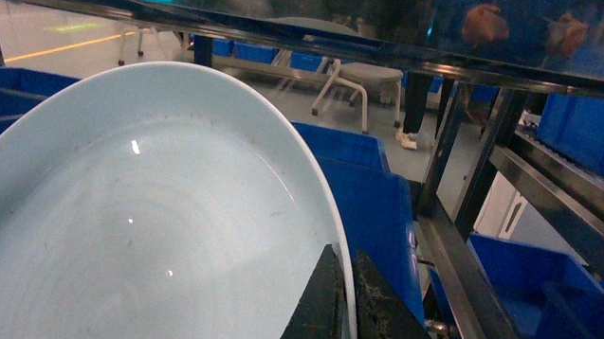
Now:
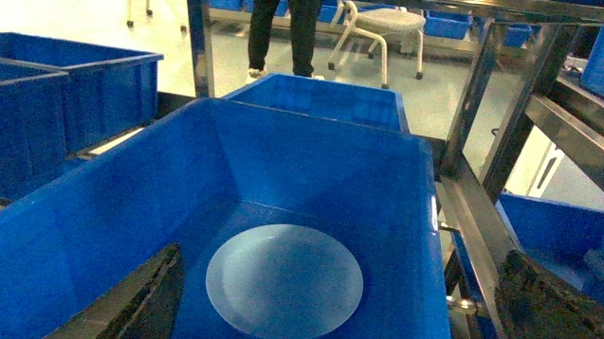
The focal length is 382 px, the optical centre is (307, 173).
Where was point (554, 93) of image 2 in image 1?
[513, 144]
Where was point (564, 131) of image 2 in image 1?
[523, 177]
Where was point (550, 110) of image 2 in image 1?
[510, 159]
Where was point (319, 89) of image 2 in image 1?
[306, 132]
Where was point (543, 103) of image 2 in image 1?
[505, 153]
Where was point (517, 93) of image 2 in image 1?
[482, 143]
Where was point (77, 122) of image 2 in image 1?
hidden
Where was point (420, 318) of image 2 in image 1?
hidden
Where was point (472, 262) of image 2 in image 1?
[446, 292]
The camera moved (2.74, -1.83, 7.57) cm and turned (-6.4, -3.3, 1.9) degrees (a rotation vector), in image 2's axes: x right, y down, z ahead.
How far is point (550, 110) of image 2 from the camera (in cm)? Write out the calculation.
In image 1: (510, 159)
Lens distortion: small
With the camera's turn undone = (510, 159) rotated by (6.4, 3.3, -1.9) degrees = (540, 107)
Shift in x = 540 − 550 = -10 px
Pixels from centre = 540 − 307 = 233 px
Depth = (focal length × move right − pixels from centre × move ahead) / shift = (382 × 2.74 − 233 × 7.57) / (-10) = (1046.68 − 1763.81) / (-10) = -717.13 / (-10) = 71.7 cm
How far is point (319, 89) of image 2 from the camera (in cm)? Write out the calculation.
In image 1: (306, 132)
Lens distortion: small
With the camera's turn undone = (306, 132) rotated by (6.4, 3.3, -1.9) degrees = (326, 88)
Shift in x = 326 − 319 = 7 px, too small to triangulate
Estimated depth ≈ 97.0 cm
